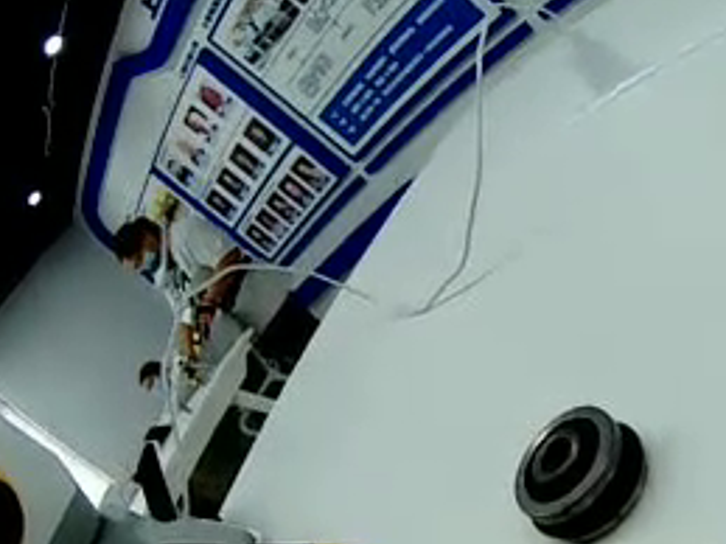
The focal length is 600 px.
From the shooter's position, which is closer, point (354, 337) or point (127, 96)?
point (354, 337)

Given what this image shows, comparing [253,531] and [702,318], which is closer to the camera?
[702,318]

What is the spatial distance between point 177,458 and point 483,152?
1790mm

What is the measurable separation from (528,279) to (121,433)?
4572mm

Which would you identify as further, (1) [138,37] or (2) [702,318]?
(1) [138,37]

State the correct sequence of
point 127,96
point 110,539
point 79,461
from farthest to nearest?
point 79,461, point 127,96, point 110,539

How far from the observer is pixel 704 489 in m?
0.136

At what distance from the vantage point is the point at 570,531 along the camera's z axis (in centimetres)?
15.9

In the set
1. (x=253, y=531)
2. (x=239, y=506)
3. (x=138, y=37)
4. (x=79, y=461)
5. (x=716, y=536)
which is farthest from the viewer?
(x=79, y=461)

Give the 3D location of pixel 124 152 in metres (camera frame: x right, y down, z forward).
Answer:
(-1.716, -0.887, 3.930)

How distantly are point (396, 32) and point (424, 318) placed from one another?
2.272m

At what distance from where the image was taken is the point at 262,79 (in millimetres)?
2977

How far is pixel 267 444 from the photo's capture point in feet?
2.155

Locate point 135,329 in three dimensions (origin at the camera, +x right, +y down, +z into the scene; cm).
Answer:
(-188.8, 37.5, 463.6)

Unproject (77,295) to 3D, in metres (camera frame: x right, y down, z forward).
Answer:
(-2.431, 0.072, 4.600)

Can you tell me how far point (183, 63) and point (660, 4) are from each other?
300.4 cm

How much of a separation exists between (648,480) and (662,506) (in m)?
0.013

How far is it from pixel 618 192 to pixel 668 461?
0.209 meters

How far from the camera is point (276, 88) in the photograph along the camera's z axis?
297.8 centimetres

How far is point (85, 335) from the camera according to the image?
4482 millimetres

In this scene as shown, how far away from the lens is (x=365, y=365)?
0.516 m

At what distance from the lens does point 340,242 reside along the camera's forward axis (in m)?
3.564

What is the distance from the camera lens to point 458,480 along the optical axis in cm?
25.6
